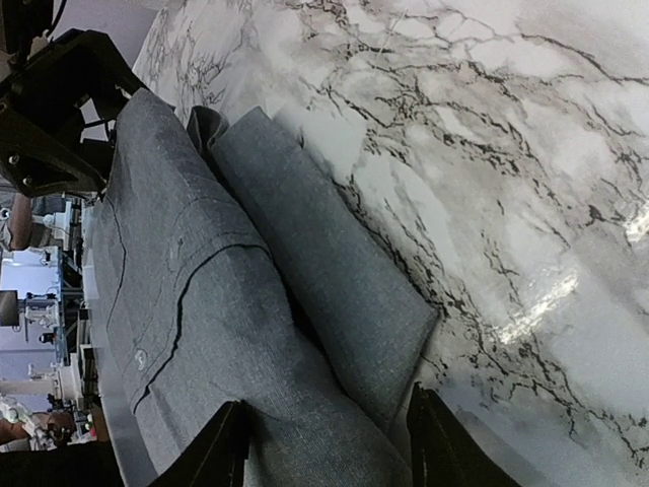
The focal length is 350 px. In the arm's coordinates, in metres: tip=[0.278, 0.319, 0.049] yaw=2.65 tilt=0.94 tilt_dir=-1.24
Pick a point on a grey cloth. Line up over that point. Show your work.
Grey cloth: pixel (372, 322)
Going straight down, the gripper lands at: (319, 418)
Offset right in the image ≈ -0.002 m
Offset up in the image ≈ 0.026 m
Image right, in the arm's axes = (cos(yaw), sin(yaw)) = (cos(2.65), sin(2.65)) = (-0.882, 0.472)
Image up, in the arm's axes = (-sin(yaw), cos(yaw)) = (-0.472, -0.882)
Move = offset right × image right + offset up × image up = -0.002 × (-0.882, 0.472) + 0.026 × (-0.472, -0.882) = (-0.011, -0.024) m
Goal = tip + move = (0.278, 0.319) + (-0.011, -0.024) = (0.267, 0.295) m
Distance to move = √((-0.011)² + (-0.024)²) = 0.026 m
Lined up before moving (within 0.02 m)? 0.026 ≥ 0.02, so no
